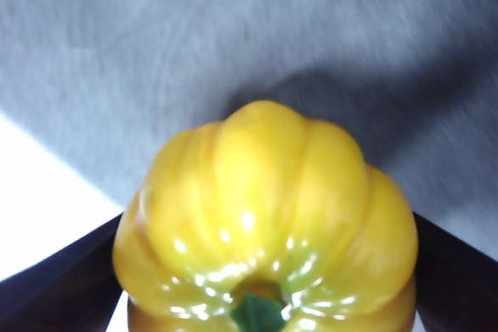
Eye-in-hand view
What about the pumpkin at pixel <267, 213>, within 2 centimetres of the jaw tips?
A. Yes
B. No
B.
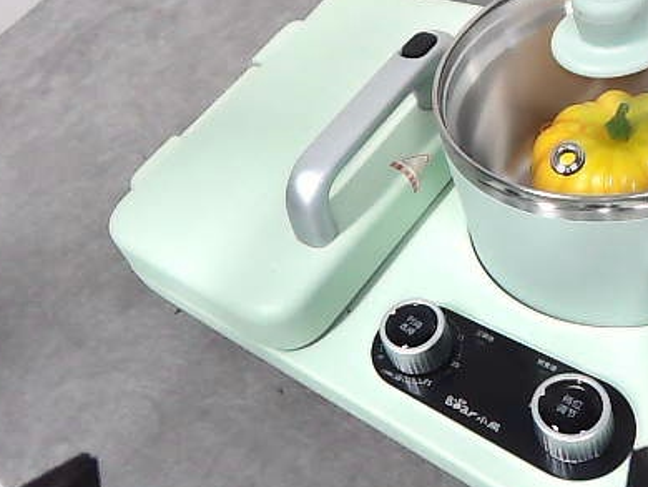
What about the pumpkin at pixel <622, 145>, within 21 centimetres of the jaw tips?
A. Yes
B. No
B.
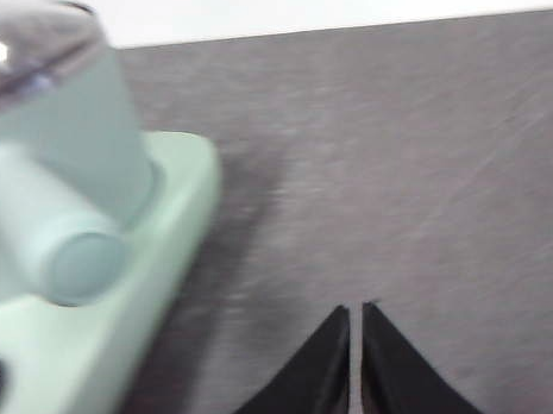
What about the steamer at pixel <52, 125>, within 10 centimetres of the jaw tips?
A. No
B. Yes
A.
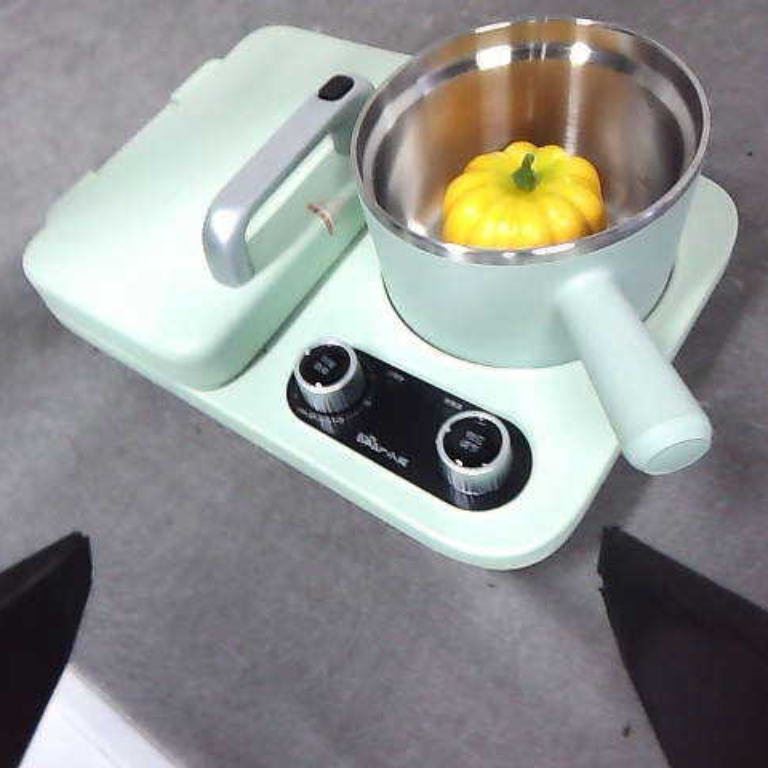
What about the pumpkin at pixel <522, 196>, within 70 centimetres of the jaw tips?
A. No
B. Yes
B.
